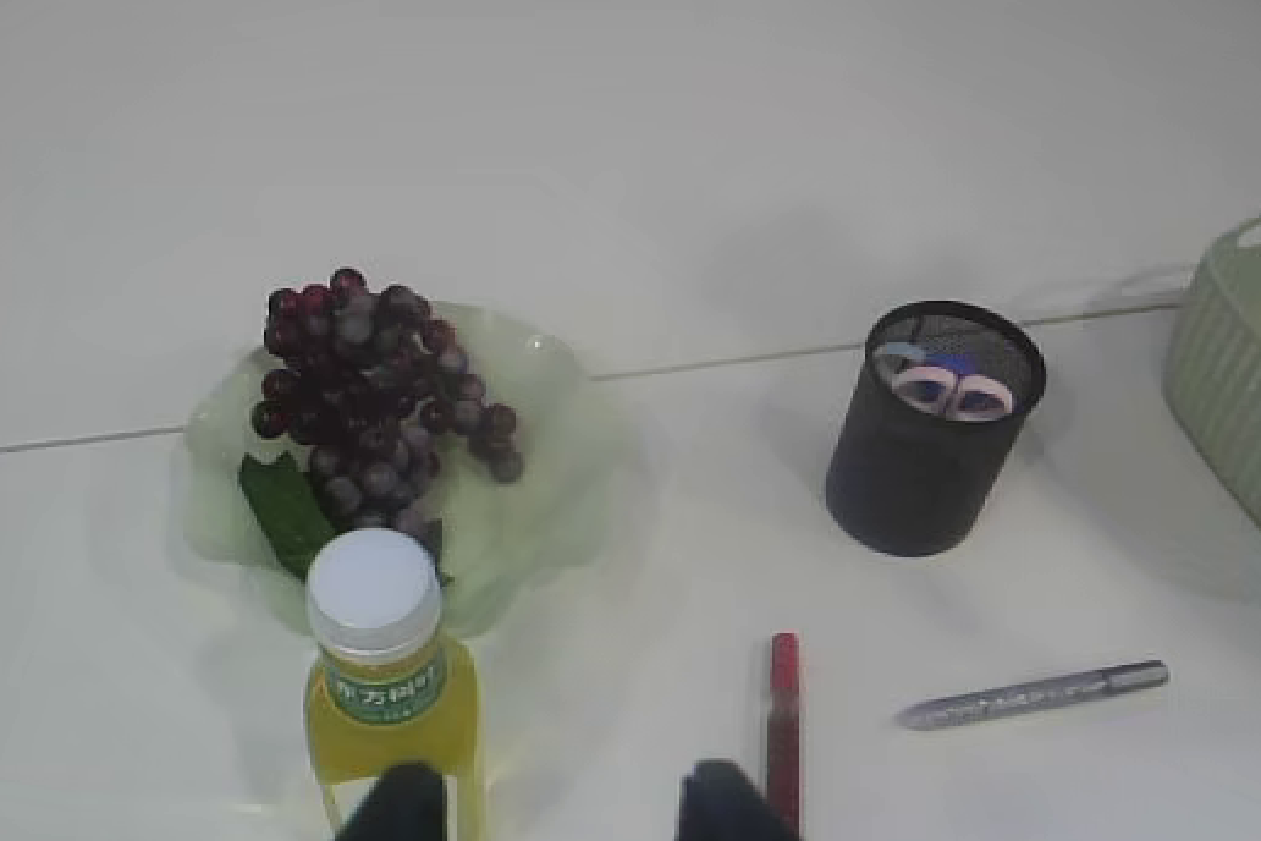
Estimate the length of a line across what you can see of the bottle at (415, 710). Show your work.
Real span: about 5.9 cm
Edge pixels: (305, 718), (476, 707)
Span in pixels = sqrt((476 - 305)^2 + (718 - 707)^2) = 171 px
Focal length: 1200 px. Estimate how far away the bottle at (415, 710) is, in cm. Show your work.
Distance from the camera = focal length * real span / span in pixels = 1200 * 5.9 / 171 = 41.4 cm
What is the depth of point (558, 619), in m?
0.599
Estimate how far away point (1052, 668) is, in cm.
58.6
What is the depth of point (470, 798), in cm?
43.9
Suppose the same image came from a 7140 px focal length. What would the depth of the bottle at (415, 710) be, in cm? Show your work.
Distance from the camera = focal length * real span / span in pixels = 7140 * 5.9 / 171 = 246.4 cm
